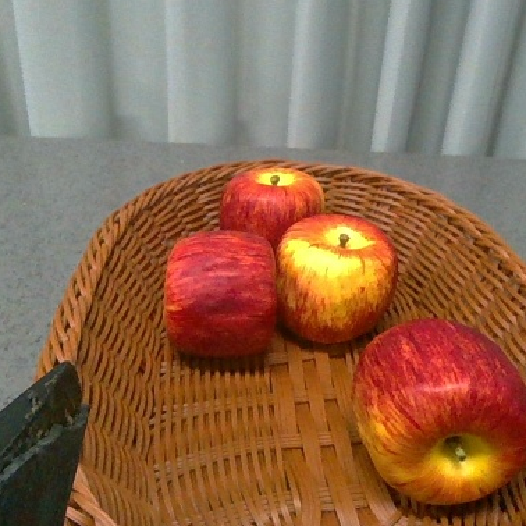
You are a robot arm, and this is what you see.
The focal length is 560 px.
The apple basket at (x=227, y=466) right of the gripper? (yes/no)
no

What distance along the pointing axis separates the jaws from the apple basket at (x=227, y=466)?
About 0.090 m.

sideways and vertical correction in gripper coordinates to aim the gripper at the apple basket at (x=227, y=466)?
Left by 0.020 m, then down by 0.139 m.

